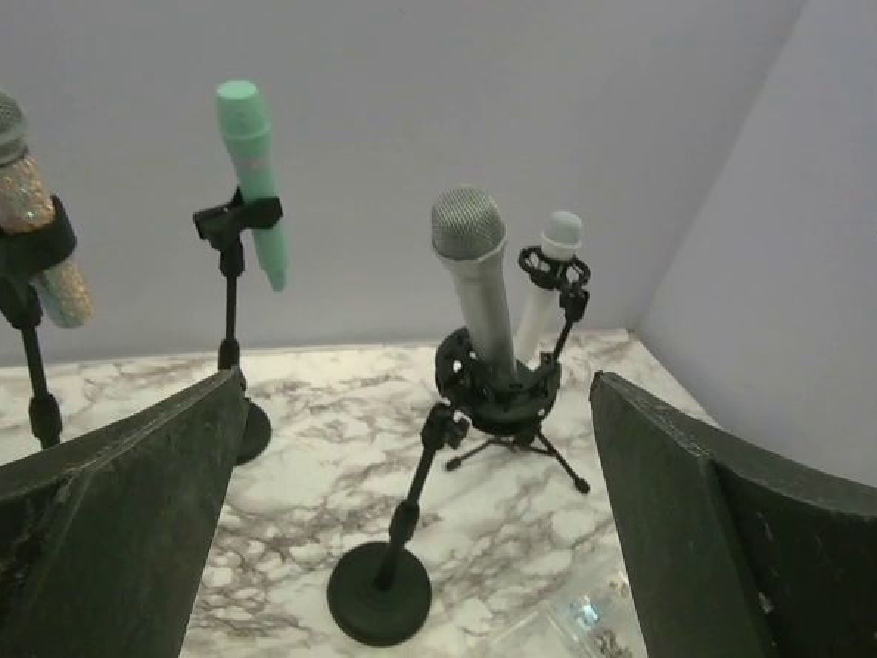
Input: Because of the tripod located at x=3, y=263, which side of the frame is the safe lane, right or left?
Output: right
Input: From the camera's view, to sweep the microphone located at x=0, y=163 away from the gripper, do you sweep to the right?
Output: no
Input: Hooking the tripod located at x=3, y=263 and towing it leftward across the picture would take it which way, away from the centre or toward the centre?
Output: away from the centre
